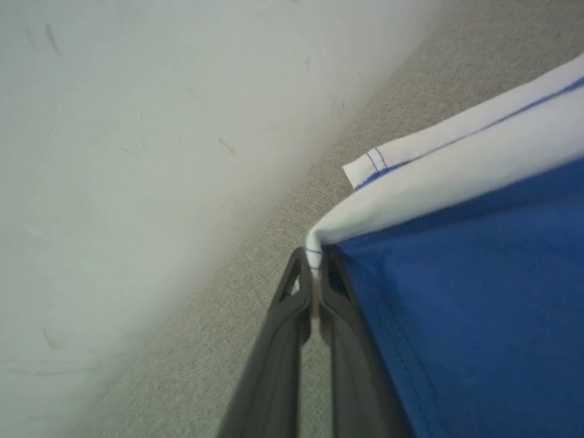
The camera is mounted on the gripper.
What depth would a depth sensor at the camera report for point (135, 386), in mm? Format: JSON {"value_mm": 206}
So how far is point (516, 57) from point (180, 20), in mm? Format: JSON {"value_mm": 215}
depth check: point (516, 57) vs point (180, 20), which is farther
Format: JSON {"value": "point (180, 20)"}
Roughly how far is point (330, 28) from point (248, 27) in the actual scene, in mm? Format: JSON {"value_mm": 73}
nearer the camera? point (330, 28) or point (225, 30)
Format: JSON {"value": "point (225, 30)"}
Roughly how far is point (225, 30) from point (502, 19) in the actual scene, in mm? Format: JSON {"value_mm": 199}
Need depth of point (502, 19) from the camera. I need it in mm. Format: JSON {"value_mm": 192}
